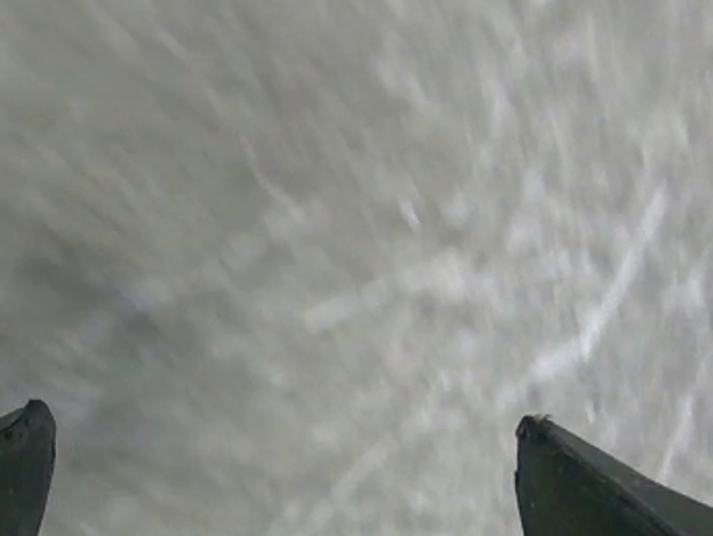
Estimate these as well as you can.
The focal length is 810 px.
> The spot at (542, 1) and the spot at (303, 231): distance? Report lengths in mm. Digits only.
157
> What distance separates the spot at (124, 38) from the camera? Report lengths in mm. Digits only.
281
> Does the spot at (569, 114) appear closer to the camera than the spot at (66, 330) in this picture?
No.
> Could you estimate how far the spot at (538, 240) is from the camera? Report lengths in mm. Digits only.
406
> Tell me how far into the scene the spot at (374, 192) sits, measured from the camera. Report lengths in mm. Digits only.
348
> From this vantage point, how far off is the spot at (542, 1)? Report lengths in mm. Digits only.
380
